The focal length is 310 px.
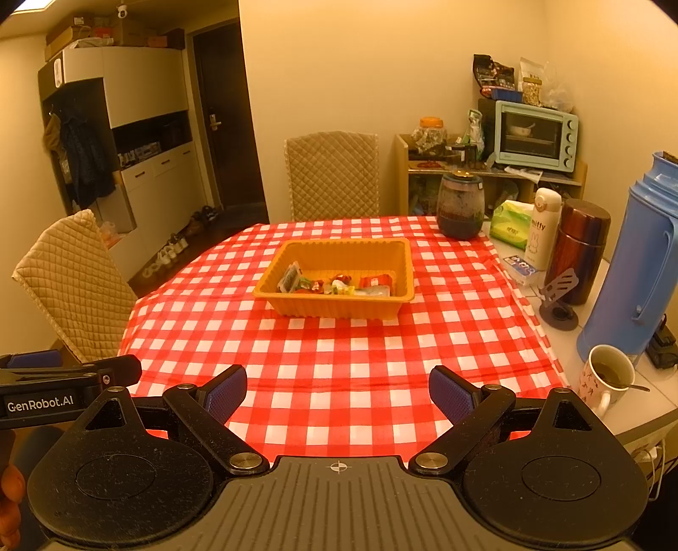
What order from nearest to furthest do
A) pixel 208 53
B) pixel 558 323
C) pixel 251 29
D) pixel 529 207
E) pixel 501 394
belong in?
1. pixel 501 394
2. pixel 558 323
3. pixel 529 207
4. pixel 251 29
5. pixel 208 53

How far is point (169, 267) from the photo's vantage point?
2412 mm

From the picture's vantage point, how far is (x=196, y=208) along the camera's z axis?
3068mm

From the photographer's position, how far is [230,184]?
3304mm

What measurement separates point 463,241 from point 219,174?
3228mm

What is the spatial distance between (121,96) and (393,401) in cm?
278.7

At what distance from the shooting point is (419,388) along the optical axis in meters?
0.423

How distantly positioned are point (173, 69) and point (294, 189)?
2.410m

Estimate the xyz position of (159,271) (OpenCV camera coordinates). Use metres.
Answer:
(-1.491, -0.178, 2.328)

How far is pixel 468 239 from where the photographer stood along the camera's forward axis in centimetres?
76.6

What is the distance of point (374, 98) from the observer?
1.369 meters

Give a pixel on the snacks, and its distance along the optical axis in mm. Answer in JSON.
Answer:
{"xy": [340, 285], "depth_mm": 592}

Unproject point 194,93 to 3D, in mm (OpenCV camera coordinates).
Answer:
(-1521, -2102, 2607)

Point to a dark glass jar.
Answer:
(461,208)

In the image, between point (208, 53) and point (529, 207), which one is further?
point (208, 53)

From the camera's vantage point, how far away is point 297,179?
140.7 centimetres

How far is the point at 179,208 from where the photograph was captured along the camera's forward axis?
276.8cm

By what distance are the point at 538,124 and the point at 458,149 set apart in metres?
0.438

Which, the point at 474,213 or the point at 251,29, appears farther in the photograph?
the point at 251,29
